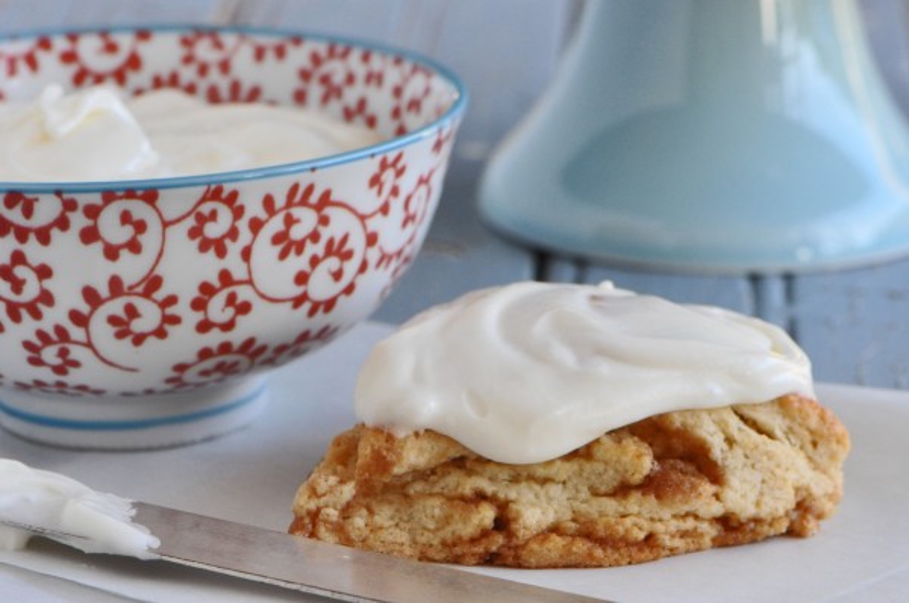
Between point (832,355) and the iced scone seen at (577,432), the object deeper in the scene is point (832,355).
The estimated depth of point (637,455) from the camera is 15 inches.
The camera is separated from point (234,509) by 16 inches.
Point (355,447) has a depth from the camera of 15 inches.
